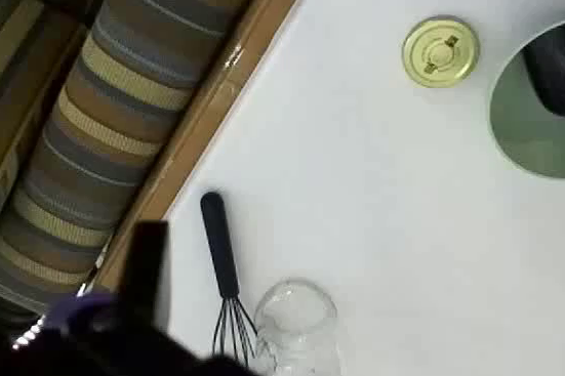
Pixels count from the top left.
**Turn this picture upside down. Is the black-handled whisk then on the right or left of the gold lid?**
right

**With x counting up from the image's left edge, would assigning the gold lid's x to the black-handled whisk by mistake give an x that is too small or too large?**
too large

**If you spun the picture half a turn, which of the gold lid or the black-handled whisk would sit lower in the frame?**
the gold lid

